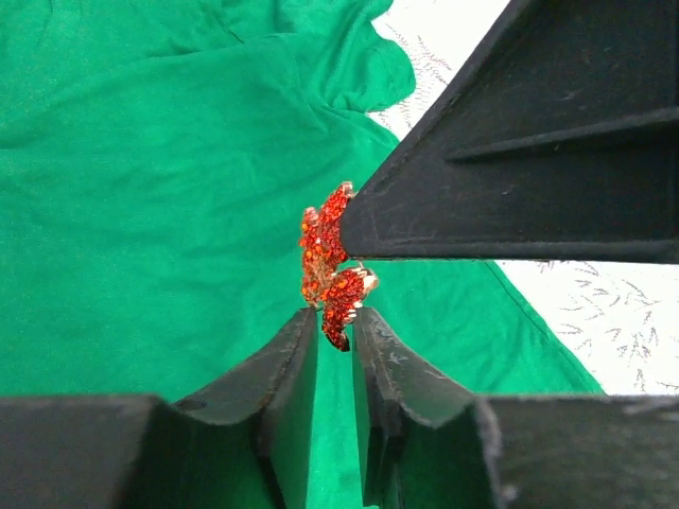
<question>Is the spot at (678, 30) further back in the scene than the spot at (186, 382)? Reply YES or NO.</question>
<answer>NO</answer>
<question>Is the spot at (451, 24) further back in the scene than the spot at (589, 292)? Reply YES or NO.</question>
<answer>YES</answer>
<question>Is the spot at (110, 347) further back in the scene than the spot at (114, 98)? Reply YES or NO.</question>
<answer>NO</answer>
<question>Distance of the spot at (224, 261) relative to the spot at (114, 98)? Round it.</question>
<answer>approx. 12 cm</answer>
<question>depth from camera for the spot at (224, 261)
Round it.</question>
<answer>approx. 26 cm</answer>
